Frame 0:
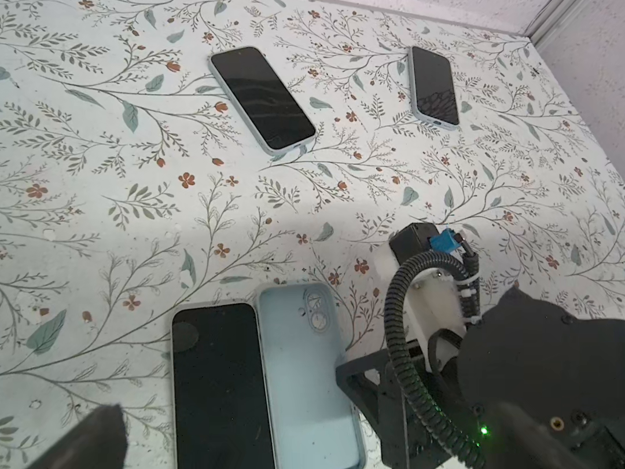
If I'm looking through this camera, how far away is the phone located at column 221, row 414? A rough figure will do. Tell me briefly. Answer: The depth is 30 cm.
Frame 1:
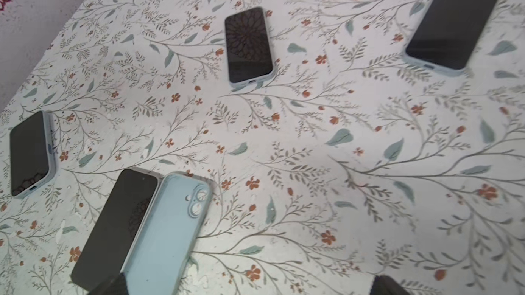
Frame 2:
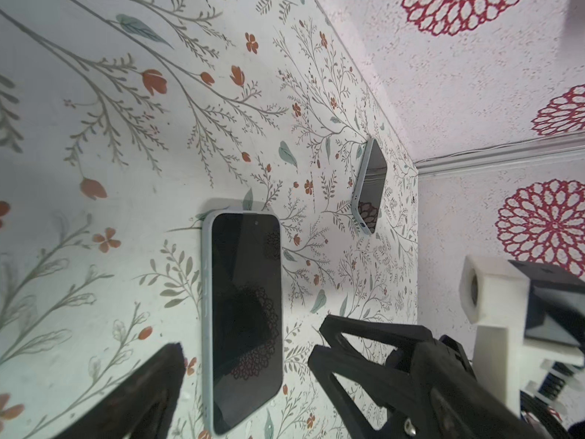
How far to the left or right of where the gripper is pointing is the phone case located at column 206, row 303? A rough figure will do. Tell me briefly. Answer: Close to 7 cm to the left.
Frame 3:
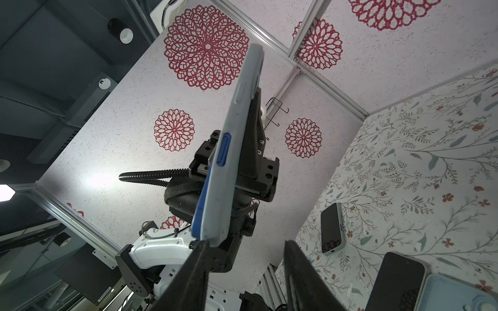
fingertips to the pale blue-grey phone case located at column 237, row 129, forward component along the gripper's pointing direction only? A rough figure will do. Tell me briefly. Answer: Looks like 5 cm.
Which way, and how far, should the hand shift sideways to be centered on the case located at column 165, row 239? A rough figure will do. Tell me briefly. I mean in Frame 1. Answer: Probably 10 cm to the left.
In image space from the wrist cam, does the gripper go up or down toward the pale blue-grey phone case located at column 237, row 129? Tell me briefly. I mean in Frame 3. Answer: Up, in the camera frame.
